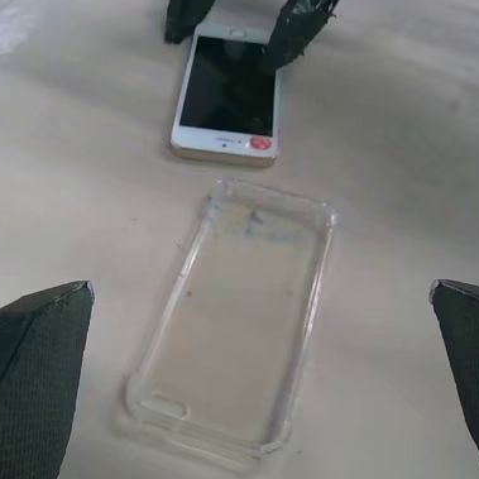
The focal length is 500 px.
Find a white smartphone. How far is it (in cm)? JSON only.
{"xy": [226, 116], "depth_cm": 25.1}
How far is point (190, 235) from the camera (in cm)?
21.0
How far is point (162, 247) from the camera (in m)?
0.205
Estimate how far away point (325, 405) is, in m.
0.172
